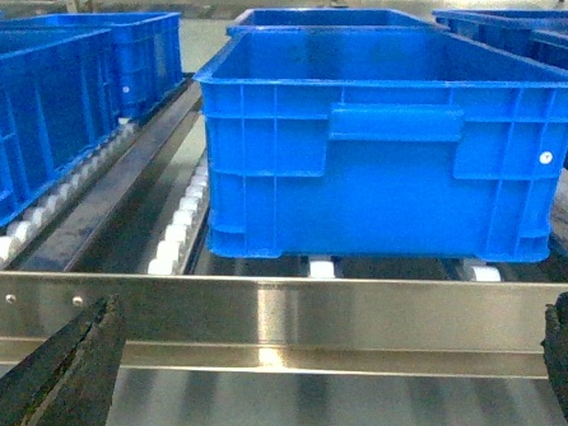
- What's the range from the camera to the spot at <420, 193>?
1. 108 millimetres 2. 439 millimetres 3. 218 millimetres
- 2
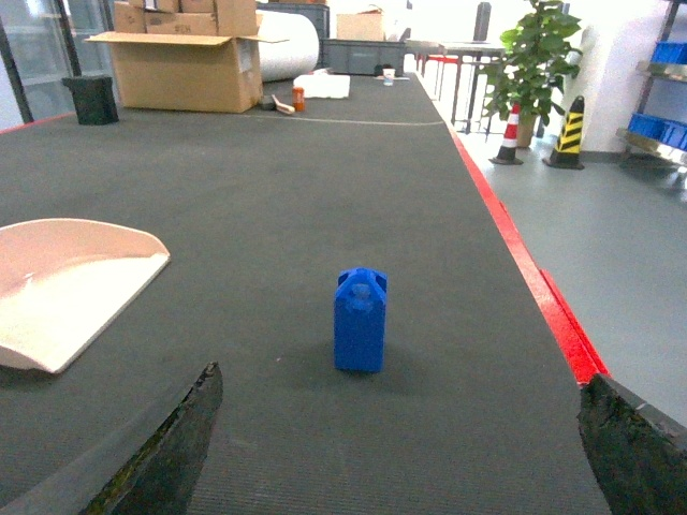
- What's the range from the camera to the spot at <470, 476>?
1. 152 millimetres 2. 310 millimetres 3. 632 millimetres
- 2
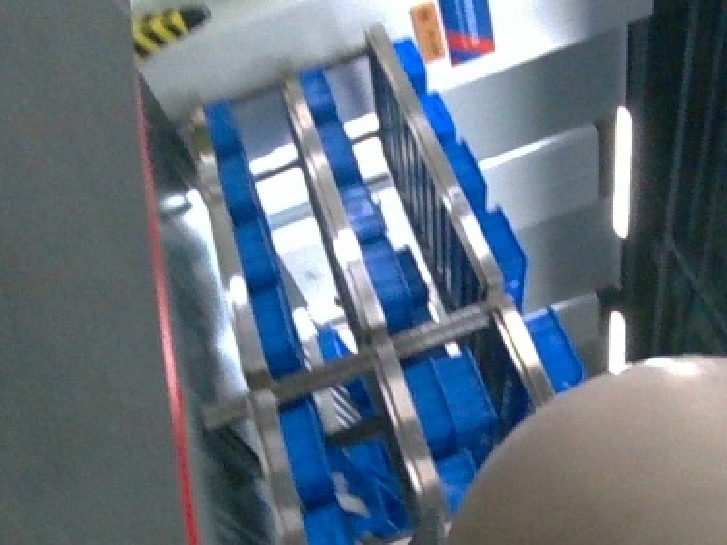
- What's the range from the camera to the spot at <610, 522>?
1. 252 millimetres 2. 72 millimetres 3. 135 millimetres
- 2
